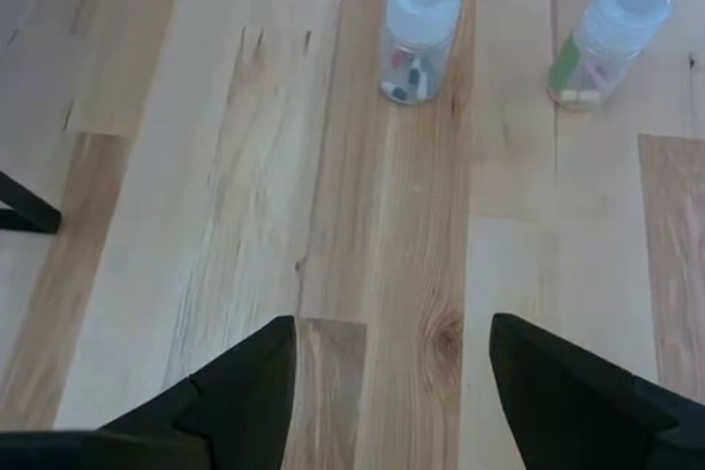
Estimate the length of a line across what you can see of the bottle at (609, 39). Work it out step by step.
Actual span ≈ 3.0 cm
Edge pixels: (582, 21), (637, 57)
Span in the image = √((637 - 582)² + (57 - 21)²) = 66 px
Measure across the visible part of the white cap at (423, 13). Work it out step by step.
Actual span ≈ 3.1 cm
Edge pixels: (386, 13), (458, 13)
Span in the image = 458 - 386 = 72 px
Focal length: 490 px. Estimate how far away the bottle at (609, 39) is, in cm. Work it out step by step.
Distance from the camera = focal length · actual span / span in the image = 490 · 3.0 / 66 = 22.3 cm
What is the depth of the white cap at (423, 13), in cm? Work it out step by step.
Distance from the camera = focal length · actual span / span in the image = 490 · 3.1 / 72 = 21.1 cm
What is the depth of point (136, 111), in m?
0.262
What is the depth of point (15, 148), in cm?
25.5
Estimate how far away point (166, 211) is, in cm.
24.3
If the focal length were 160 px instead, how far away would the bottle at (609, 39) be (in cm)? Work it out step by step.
Distance from the camera = focal length · actual span / span in the image = 160 · 3.0 / 66 = 7.3 cm
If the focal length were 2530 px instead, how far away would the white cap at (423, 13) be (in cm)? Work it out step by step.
Distance from the camera = focal length · actual span / span in the image = 2530 · 3.1 / 72 = 108.9 cm
